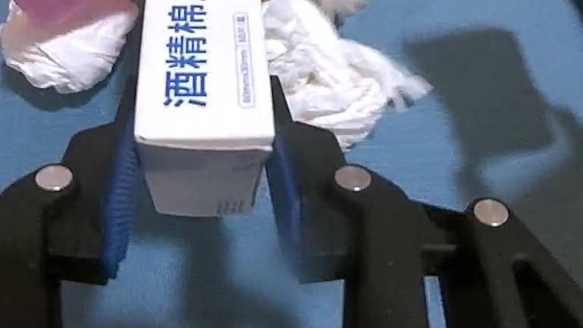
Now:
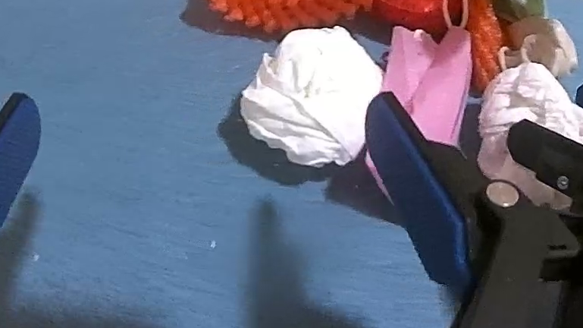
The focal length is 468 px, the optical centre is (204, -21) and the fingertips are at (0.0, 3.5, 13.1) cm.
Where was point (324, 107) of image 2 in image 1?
[55, 38]
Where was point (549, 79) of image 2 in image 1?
[305, 11]
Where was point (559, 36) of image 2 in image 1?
out of view
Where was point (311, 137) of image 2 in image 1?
[39, 63]
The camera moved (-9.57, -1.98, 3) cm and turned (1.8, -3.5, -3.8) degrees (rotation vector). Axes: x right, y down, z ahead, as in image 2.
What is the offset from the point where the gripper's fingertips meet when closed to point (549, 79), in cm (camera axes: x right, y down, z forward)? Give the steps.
Same point in image 1: (305, 11)
Lens distortion: too large to triangulate
Estimated depth ≈ 15.4 cm
Right of the camera ≈ 14.5 cm
Down from the camera ≈ 4.2 cm
Offset = (right, down, depth) − fingertips = (14.5, 4.2, 15.4) − (0.0, 3.5, 13.1) = (14.5, 0.7, 2.3) cm
Between the fingers? no
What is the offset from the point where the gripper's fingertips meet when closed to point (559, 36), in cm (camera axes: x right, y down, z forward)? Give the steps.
Same point in image 1: out of view, so can't triangulate
Estimated depth ≈ 17.2 cm
Right of the camera ≈ 16.7 cm
Down from the camera ≈ 2.7 cm
Offset = (right, down, depth) − fingertips = (16.7, 2.7, 17.2) − (0.0, 3.5, 13.1) = (16.7, -0.8, 4.1) cm
Between the fingers? no
